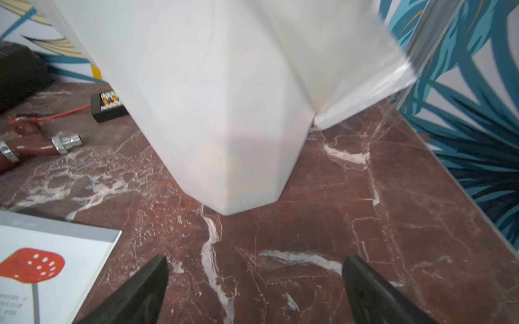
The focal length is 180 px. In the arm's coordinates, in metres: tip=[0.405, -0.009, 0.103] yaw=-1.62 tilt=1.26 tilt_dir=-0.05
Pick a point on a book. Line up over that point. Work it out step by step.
Book: at (55, 254)
Where the gripper would land: (255, 300)
Error right in the picture: about -0.199 m
Error up in the picture: about 0.030 m
Picture right, in the arm's axes = (cos(yaw), sin(yaw)) = (cos(-1.62), sin(-1.62)) = (-0.049, -0.999)
Picture up, in the arm's axes = (-sin(yaw), cos(yaw)) = (0.999, -0.049)
Move = error right * picture right + error up * picture up = -0.199 * (-0.049, -0.999) + 0.030 * (0.999, -0.049) = (0.040, 0.197) m
Target = tip + move = (0.405, -0.009) + (0.040, 0.197) = (0.445, 0.188) m
Length of the move = sqrt(0.040^2 + 0.197^2) = 0.201 m
Lined up already (within 0.02 m)? 0.201 >= 0.02, so no
